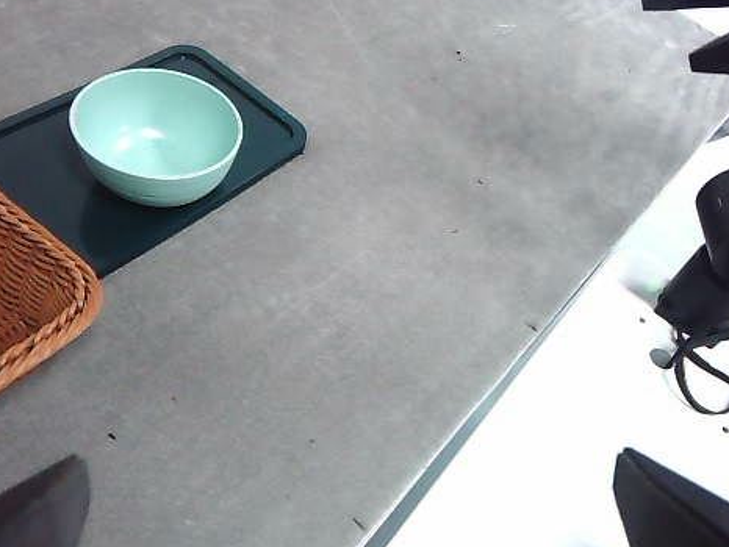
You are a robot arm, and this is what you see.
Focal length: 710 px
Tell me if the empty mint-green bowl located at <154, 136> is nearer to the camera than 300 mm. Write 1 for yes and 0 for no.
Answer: 0
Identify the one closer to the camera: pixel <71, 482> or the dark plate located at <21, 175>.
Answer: Pixel <71, 482>.
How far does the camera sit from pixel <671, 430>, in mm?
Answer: 525 mm.
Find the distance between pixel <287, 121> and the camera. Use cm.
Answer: 64.1 cm.
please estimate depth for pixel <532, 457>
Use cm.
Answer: 48.9 cm.
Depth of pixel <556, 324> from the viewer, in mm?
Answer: 574 mm.
